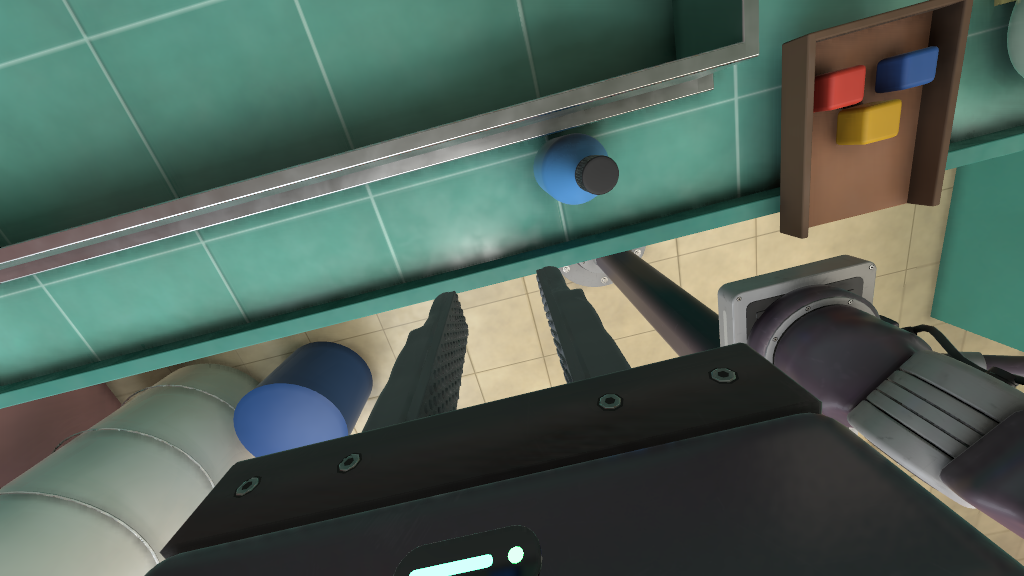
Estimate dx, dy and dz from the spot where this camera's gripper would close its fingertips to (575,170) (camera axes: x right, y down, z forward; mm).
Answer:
(56, -100, 101)

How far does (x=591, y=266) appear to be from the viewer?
128.5cm

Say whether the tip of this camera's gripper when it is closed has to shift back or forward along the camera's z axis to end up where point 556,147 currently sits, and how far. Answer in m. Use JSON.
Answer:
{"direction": "forward", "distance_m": 0.145}

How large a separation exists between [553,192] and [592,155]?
74 mm

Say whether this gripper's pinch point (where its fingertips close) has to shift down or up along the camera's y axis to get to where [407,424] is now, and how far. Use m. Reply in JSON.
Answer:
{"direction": "down", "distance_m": 0.022}

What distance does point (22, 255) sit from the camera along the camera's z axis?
333mm

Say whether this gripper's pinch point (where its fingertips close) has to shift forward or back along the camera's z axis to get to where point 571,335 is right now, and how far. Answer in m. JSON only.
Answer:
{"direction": "back", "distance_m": 0.073}

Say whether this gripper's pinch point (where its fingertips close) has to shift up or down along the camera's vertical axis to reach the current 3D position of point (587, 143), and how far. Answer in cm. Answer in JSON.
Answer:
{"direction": "up", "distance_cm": 13.4}

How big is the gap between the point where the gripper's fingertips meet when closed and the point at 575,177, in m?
0.150

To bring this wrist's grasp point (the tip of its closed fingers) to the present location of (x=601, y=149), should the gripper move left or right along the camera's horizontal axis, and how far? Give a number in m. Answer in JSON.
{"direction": "right", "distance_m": 0.086}

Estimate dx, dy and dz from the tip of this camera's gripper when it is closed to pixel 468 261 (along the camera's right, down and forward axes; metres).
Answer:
(-0.051, -0.041, 0.284)

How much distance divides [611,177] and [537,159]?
148 millimetres

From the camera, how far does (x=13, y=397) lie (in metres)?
0.475

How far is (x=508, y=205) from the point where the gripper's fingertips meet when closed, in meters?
0.283

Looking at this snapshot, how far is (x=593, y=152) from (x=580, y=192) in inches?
1.34

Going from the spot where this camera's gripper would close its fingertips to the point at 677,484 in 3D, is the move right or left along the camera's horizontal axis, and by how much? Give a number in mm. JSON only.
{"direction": "right", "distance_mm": 27}

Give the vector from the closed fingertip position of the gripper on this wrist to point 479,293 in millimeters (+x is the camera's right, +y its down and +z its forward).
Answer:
(-122, 15, 1237)

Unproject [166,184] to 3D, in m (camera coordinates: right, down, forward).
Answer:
(-0.404, -0.121, 0.424)

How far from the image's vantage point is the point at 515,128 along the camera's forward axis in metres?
0.397

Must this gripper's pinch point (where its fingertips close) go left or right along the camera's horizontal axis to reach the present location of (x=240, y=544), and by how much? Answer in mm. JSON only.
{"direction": "left", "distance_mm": 37}
